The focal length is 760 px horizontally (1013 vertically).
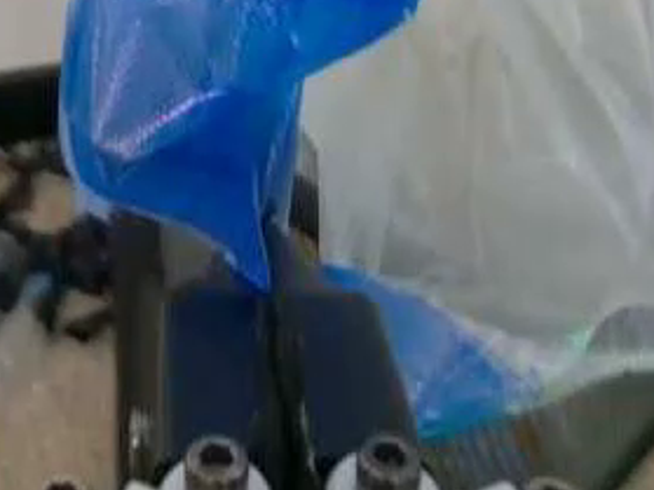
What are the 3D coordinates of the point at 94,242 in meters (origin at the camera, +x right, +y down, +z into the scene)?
(-0.165, -0.001, 0.526)

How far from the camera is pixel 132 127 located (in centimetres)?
11.5

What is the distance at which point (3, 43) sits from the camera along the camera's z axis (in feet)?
1.784

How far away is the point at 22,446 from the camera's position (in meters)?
0.429

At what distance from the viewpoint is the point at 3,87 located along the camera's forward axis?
555mm

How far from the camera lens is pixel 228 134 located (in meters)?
0.113

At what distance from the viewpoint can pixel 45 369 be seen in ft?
1.527

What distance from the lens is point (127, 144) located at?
0.116 metres

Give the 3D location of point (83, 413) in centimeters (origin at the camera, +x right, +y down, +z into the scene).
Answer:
(-15.1, 7.9, 45.5)

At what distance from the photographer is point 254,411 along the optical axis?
0.318 ft

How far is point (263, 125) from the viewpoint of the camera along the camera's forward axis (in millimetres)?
114

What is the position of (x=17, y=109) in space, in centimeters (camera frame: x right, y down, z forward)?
(-24.1, -8.0, 56.7)
